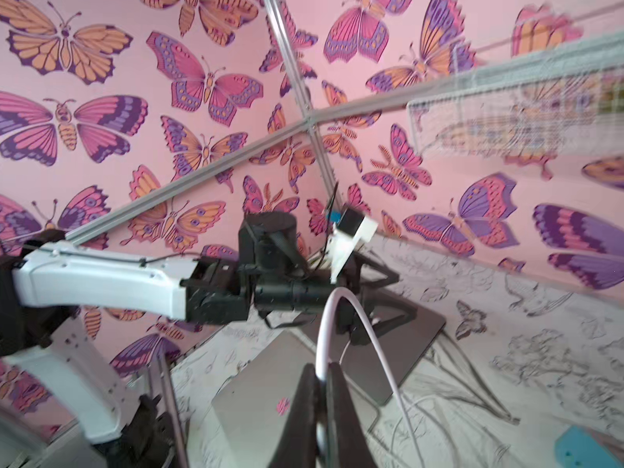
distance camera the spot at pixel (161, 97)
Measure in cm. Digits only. 66.6
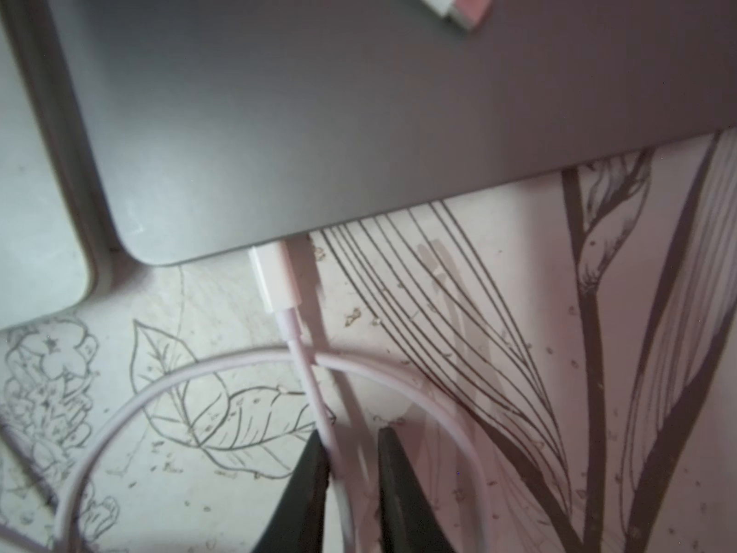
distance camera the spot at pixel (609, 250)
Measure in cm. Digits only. 9.8
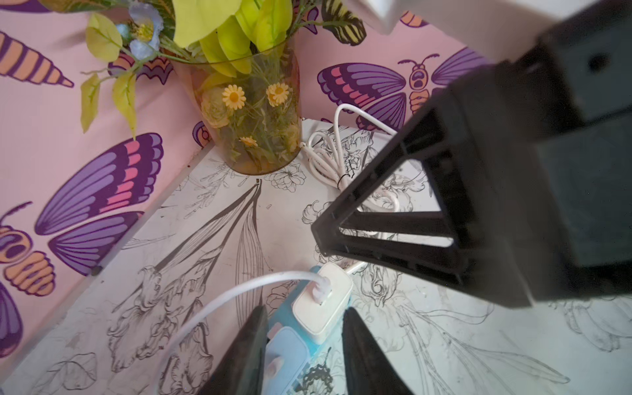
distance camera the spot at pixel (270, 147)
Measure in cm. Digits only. 32.5
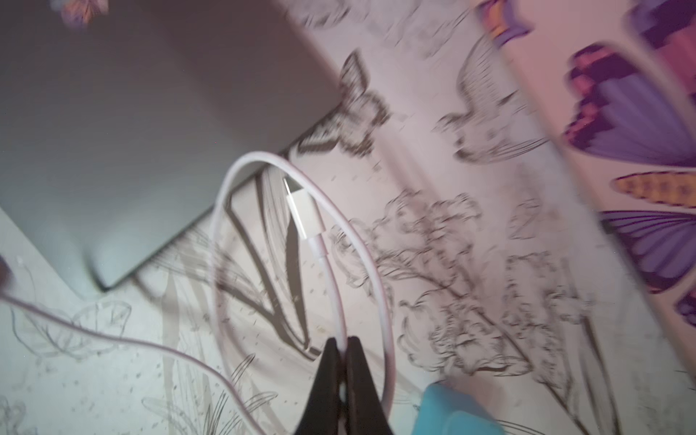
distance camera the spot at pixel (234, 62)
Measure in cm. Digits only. 17.6
